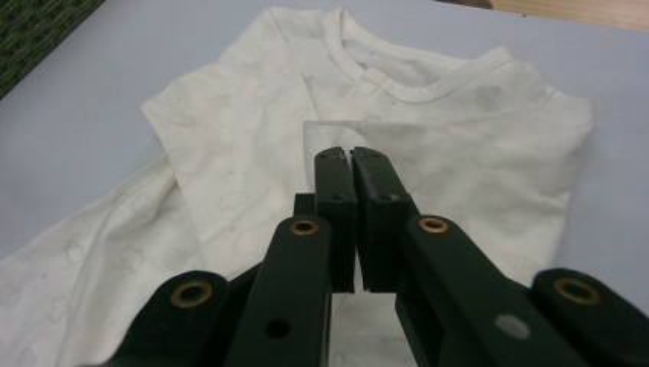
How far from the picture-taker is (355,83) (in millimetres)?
211

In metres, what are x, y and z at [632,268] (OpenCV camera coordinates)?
(0.128, 0.035, 0.137)

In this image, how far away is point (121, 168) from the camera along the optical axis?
0.242 metres

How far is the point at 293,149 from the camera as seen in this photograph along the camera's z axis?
192 millimetres

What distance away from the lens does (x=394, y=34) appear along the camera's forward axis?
0.233 m

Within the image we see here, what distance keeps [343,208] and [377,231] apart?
0.010 meters

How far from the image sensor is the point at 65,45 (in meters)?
0.343

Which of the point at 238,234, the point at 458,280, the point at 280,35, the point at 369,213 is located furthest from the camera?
the point at 280,35

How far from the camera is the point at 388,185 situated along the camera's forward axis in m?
0.090

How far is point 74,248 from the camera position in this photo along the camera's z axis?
0.708ft

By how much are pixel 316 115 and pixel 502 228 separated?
0.390ft

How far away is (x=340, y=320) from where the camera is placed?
150mm

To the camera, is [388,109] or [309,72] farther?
[309,72]

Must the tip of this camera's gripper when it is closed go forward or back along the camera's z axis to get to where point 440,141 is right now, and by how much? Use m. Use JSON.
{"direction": "forward", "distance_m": 0.061}

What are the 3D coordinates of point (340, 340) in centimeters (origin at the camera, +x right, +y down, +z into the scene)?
(0.7, 7.1, 14.9)

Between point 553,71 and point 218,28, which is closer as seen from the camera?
point 553,71

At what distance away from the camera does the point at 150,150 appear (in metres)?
0.243

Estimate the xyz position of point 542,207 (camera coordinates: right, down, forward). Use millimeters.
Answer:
(103, 11, 156)

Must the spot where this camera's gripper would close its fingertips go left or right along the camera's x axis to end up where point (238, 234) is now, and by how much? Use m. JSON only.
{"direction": "left", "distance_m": 0.055}

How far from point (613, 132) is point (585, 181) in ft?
0.105

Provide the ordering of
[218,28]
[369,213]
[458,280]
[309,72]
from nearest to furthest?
[458,280] < [369,213] < [309,72] < [218,28]

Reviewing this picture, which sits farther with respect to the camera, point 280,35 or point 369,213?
point 280,35

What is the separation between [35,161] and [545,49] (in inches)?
15.01

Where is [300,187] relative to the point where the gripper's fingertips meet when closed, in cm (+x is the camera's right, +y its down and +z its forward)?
(-2.1, -0.4, 6.7)

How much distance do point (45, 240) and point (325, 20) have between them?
0.244m

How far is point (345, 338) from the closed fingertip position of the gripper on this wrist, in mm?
73

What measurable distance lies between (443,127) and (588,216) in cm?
7.7
